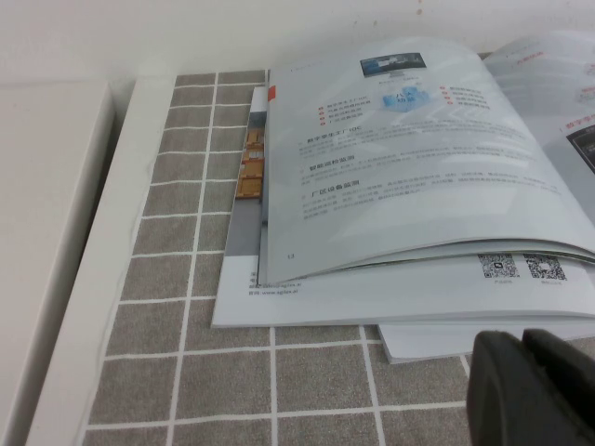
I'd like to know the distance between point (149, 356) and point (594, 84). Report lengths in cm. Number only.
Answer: 39.7
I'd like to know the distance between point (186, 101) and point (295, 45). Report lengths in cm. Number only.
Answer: 12.5
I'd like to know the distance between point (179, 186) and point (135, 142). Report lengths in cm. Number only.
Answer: 8.1
